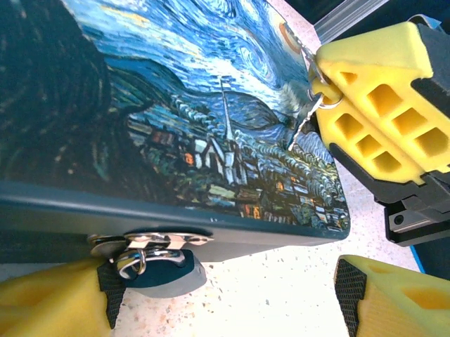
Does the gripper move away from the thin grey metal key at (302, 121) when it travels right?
No
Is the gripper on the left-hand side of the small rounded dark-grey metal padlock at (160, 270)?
No
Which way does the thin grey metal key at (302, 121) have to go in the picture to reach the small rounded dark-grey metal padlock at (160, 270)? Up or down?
Down
